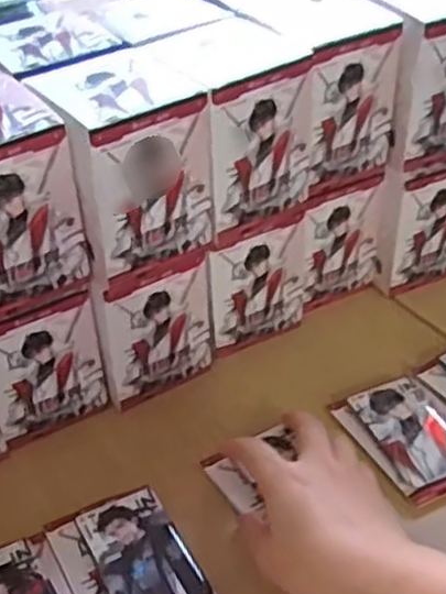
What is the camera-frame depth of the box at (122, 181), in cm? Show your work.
Edge pixels: (104, 54), (183, 256)
True span across the line of sight: about 13.8 cm
Span in the image = sqrt((183 - 104)^2 + (256 - 54)^2) = 217 px
Focal length: about 790 px
Depth = focal length * true span / span in the image = 790 * 13.8 / 217 = 50.2 cm
